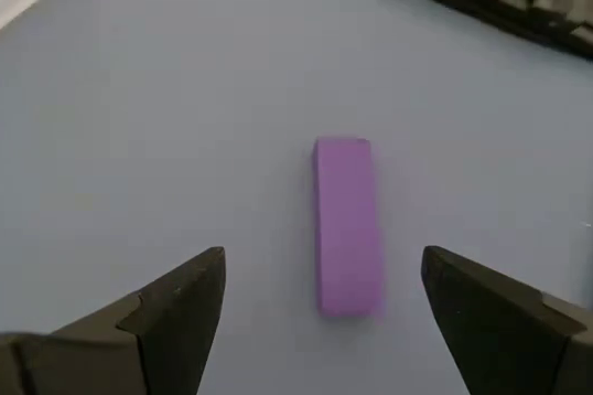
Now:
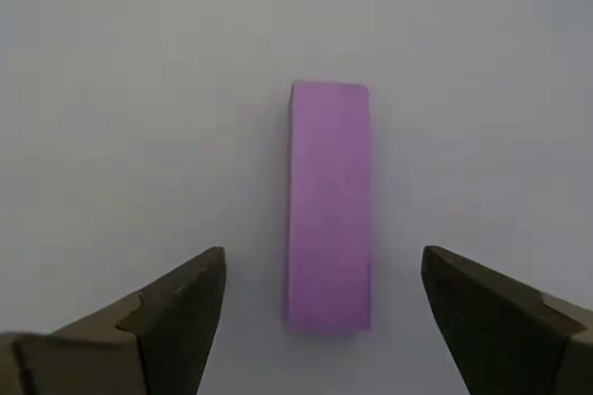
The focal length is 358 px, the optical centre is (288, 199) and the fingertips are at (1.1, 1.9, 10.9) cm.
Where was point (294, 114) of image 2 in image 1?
[319, 161]
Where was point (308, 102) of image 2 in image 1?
[330, 151]
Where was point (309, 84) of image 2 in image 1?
[330, 140]
